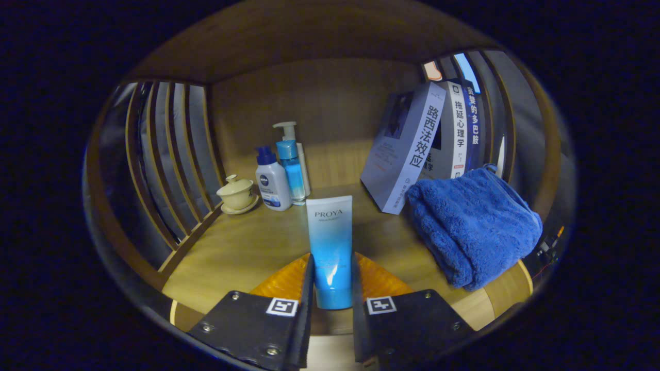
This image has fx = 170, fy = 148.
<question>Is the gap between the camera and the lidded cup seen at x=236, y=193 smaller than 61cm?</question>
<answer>Yes.</answer>
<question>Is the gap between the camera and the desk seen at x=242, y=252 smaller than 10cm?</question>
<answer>No.</answer>
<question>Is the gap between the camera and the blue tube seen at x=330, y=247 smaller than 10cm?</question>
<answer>No.</answer>
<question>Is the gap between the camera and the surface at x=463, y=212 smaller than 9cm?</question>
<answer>No.</answer>
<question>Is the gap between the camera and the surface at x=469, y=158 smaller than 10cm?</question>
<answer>No.</answer>
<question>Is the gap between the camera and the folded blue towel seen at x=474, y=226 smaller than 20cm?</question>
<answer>Yes.</answer>
